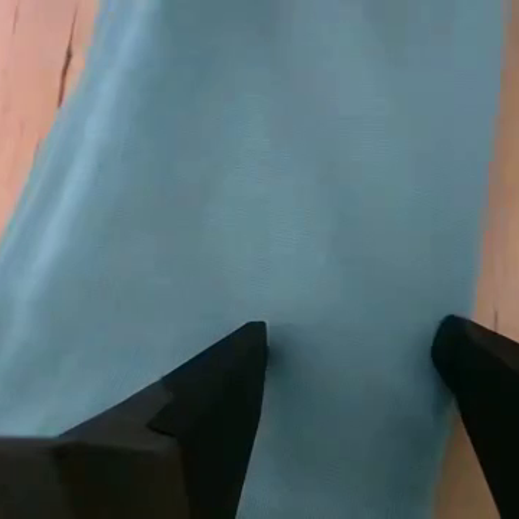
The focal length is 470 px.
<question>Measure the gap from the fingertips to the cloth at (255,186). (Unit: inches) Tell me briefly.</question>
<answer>Something like 1.9 inches.</answer>
